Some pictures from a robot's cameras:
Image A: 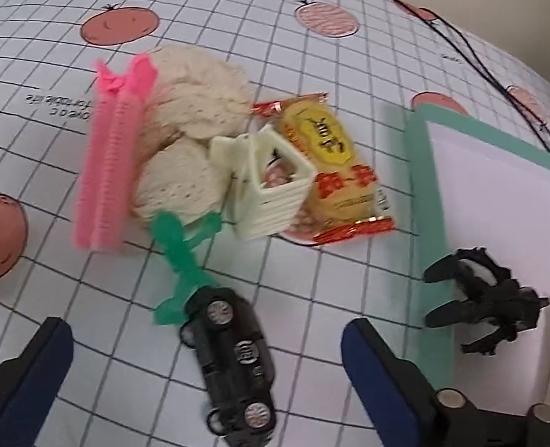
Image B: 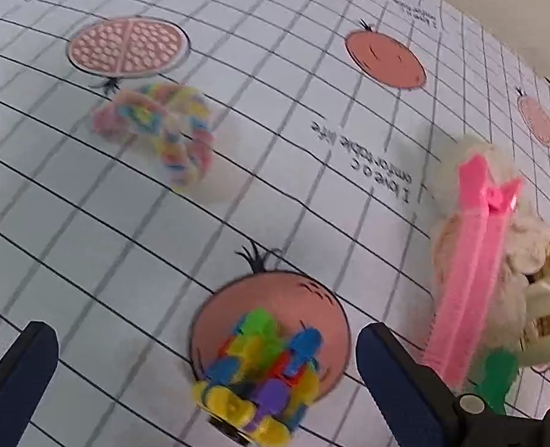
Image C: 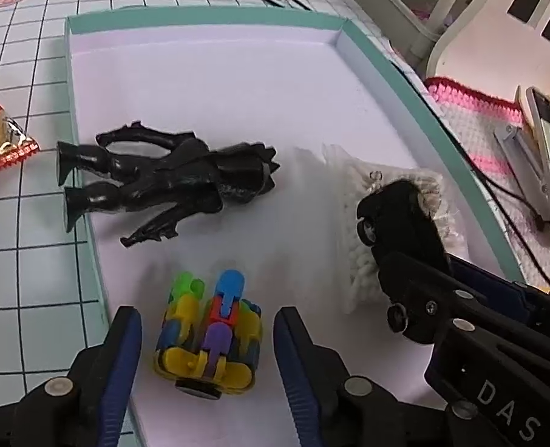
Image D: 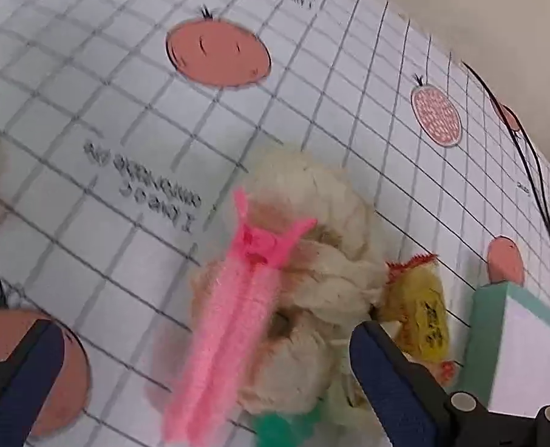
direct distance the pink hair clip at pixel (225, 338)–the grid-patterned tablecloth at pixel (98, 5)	21.8 cm.
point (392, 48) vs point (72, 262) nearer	Point (72, 262).
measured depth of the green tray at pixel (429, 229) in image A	21.0 cm.
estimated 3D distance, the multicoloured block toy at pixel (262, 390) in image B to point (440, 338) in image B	8.9 cm.
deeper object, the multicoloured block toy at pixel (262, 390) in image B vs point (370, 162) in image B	Point (370, 162) in image B.
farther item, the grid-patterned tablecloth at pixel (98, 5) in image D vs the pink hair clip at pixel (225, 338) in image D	The grid-patterned tablecloth.
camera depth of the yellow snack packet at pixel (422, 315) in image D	19.0 cm.
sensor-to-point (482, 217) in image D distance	28.6 cm.
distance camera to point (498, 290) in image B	16.2 cm.
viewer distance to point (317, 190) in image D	16.9 cm.
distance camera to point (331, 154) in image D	23.0 cm.
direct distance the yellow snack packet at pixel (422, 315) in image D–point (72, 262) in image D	18.0 cm.
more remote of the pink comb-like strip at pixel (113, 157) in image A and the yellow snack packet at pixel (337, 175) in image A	The yellow snack packet.
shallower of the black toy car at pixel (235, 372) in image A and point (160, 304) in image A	The black toy car at pixel (235, 372) in image A.
